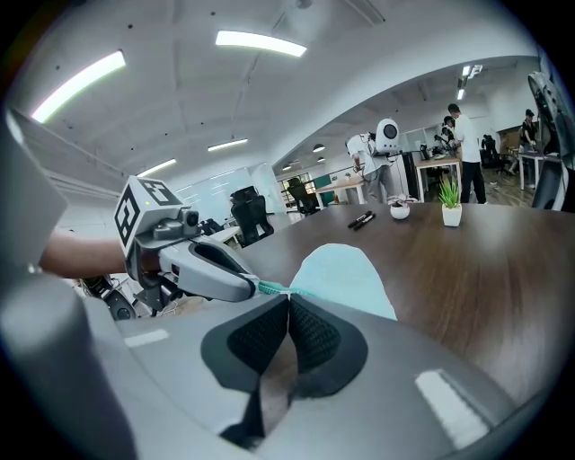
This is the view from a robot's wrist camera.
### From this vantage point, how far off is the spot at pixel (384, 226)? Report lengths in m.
0.37

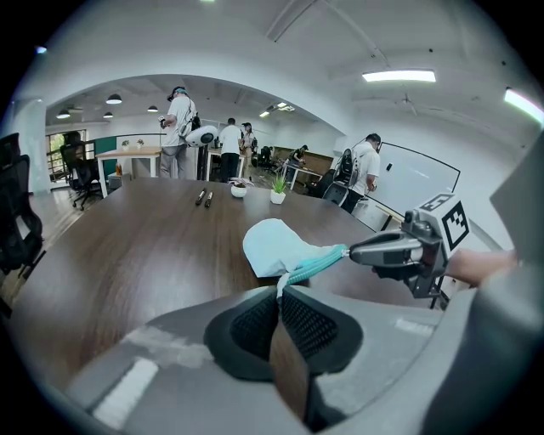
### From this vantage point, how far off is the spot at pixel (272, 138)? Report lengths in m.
4.99

